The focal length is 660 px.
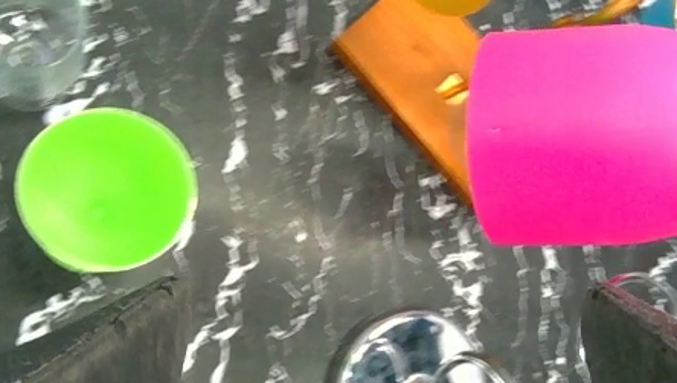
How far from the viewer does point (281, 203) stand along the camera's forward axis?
55.2 centimetres

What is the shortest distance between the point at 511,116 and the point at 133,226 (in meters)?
0.243

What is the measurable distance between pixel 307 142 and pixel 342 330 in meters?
0.162

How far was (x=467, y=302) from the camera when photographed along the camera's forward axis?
1.983 feet

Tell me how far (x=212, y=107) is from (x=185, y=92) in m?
0.024

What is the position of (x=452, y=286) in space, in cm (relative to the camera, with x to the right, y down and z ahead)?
(10.6, 8.7, 60.1)

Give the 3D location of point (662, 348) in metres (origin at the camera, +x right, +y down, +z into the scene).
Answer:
(0.052, 0.025, 0.101)

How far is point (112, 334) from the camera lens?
0.371 feet

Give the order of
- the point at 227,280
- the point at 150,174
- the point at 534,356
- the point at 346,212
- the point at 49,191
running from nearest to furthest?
the point at 49,191 < the point at 150,174 < the point at 227,280 < the point at 346,212 < the point at 534,356

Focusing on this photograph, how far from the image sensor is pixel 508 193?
21.9cm

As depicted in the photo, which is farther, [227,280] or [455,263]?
[455,263]

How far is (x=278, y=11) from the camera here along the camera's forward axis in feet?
1.892

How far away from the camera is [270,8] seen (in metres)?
0.575

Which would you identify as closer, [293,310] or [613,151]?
[613,151]

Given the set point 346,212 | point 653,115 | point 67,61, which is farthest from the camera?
point 346,212

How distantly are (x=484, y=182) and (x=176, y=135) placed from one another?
0.358 meters

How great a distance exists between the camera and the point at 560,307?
0.645m

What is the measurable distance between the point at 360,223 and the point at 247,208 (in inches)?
3.93

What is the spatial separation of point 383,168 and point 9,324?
1.031 ft

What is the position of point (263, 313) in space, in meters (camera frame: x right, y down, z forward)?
(-0.059, 0.098, 0.533)

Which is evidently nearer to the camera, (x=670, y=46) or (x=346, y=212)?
(x=670, y=46)

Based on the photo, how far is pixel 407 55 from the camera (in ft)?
1.952

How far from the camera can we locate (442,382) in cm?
56.3
